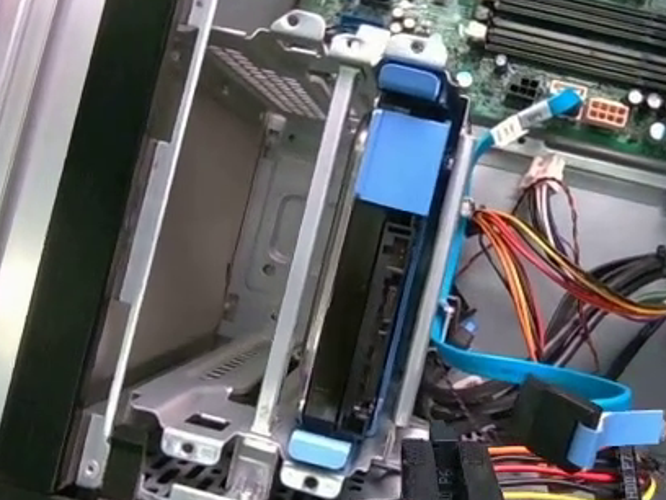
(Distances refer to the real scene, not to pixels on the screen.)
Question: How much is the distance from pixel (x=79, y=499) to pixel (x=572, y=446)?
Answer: 5.2 in

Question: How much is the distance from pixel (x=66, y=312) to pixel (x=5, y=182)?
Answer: 9.2 in

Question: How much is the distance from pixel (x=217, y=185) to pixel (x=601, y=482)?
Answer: 7.8 in

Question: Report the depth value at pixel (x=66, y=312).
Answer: 7.1 in

